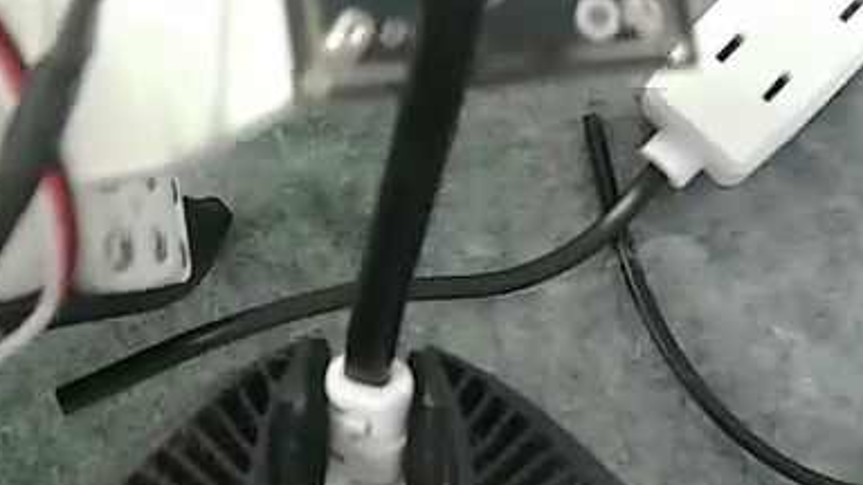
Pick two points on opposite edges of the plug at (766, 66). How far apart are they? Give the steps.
True span ≈ 2.9 cm
Opposite edges: (710, 10), (813, 113)
Apparent span = √((813 − 710)² + (113 − 10)²) = 146 px
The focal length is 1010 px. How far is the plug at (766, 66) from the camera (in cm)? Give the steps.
Distance = focal length × true span / apparent span = 1010 × 2.9 / 146 = 20.1 cm
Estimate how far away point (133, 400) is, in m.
0.216
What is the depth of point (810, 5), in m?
0.201
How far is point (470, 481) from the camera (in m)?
0.105
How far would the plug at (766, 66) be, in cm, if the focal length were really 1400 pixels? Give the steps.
Distance = focal length × true span / apparent span = 1400 × 2.9 / 146 = 27.8 cm
